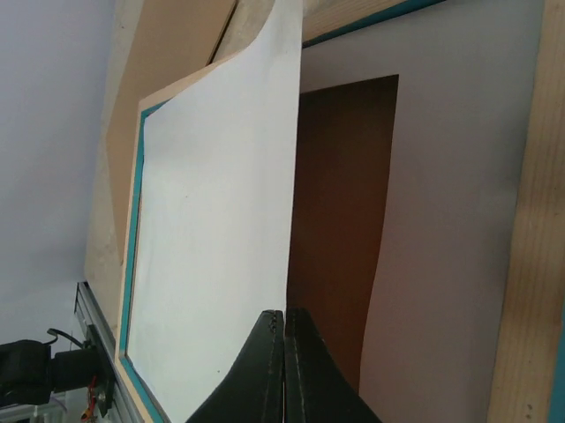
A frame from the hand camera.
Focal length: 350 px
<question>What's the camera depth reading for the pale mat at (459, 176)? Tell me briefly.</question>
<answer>Looks like 137 millimetres.</answer>
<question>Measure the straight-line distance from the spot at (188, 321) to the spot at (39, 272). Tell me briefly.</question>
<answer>683 millimetres or so.</answer>
